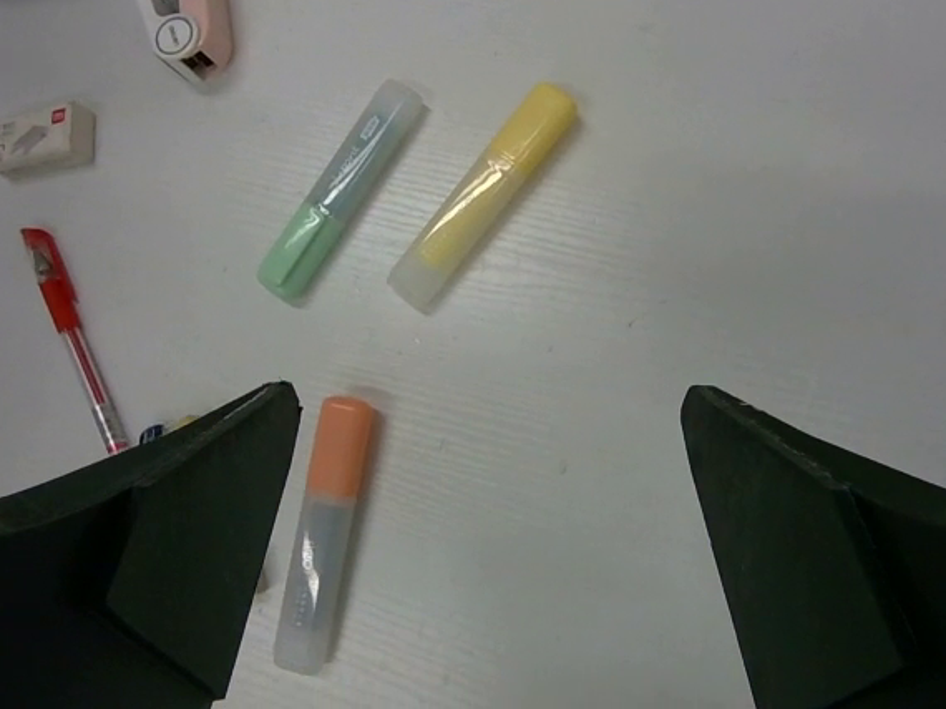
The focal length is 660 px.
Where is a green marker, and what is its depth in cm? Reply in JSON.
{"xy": [339, 191], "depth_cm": 30.9}
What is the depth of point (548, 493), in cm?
27.9
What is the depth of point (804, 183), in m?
0.28
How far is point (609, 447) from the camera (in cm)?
27.7
